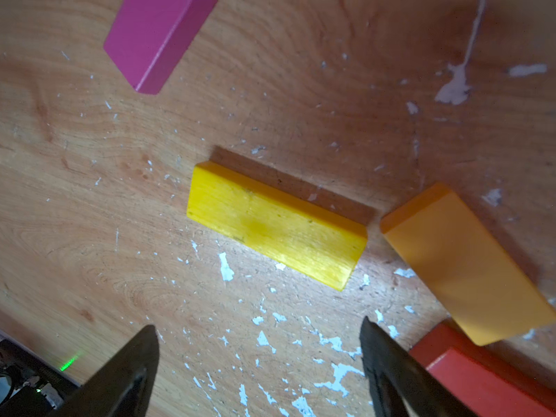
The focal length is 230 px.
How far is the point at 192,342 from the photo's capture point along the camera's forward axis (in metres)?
0.185

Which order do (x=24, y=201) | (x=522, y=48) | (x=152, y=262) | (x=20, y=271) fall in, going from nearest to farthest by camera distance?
(x=522, y=48) → (x=152, y=262) → (x=24, y=201) → (x=20, y=271)

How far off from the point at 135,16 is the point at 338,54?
9.5 centimetres

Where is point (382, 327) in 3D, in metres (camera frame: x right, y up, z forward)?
(0.057, -0.060, 0.134)

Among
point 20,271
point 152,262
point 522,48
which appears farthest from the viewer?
point 20,271

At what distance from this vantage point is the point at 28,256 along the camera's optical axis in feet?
0.729

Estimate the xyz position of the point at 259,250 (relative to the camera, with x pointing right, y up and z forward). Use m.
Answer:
(-0.011, -0.020, 0.123)

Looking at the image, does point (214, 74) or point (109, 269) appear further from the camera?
point (109, 269)

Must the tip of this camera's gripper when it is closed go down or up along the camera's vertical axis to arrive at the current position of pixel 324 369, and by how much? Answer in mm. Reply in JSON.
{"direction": "down", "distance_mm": 47}

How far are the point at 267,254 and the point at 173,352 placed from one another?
0.147 meters

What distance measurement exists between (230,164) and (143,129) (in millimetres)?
62

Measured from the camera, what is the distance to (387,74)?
9.9 centimetres

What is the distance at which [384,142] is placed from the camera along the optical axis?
0.107 m

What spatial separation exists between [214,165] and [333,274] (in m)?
0.081

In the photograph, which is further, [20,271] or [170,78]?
[20,271]

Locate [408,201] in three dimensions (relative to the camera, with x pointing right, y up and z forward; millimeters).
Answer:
(58, 3, 110)

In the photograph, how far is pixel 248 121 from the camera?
0.120 m

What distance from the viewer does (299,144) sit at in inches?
4.60

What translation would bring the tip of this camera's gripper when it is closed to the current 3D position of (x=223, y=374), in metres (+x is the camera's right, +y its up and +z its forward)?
(-0.037, -0.074, 0.089)

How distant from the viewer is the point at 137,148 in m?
0.145

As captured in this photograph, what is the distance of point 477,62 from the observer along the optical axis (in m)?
0.091

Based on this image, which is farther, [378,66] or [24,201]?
[24,201]

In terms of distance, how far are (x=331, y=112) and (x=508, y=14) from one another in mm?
63

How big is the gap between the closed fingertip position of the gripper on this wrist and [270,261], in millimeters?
50

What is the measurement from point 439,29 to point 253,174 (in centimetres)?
9.4

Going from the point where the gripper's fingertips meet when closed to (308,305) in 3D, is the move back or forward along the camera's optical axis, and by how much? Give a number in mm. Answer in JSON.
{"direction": "forward", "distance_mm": 47}

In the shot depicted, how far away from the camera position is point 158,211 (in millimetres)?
155
